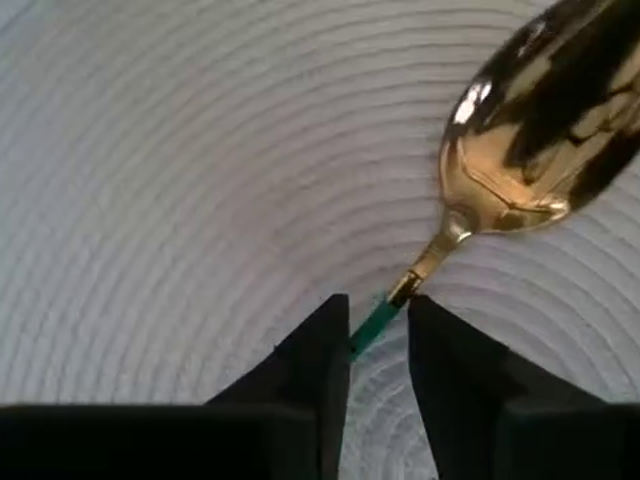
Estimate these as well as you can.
Point 534,344 sits 10.5 centimetres from the camera.
Along the camera's viewing axis, point 67,300 is 12.4 centimetres out.
As the crow flies, the gold spoon near 556,112 to point 588,204 is 2.5 centimetres.
From point 230,348 to point 134,242 it is 4.1 centimetres.
The direct distance between point 250,48 and point 534,344 works out to 11.0 centimetres.
The gold spoon near 556,112 sits 10.1 centimetres from the camera.
Of point 230,348 and point 447,323, the one nearer the lens is point 447,323.
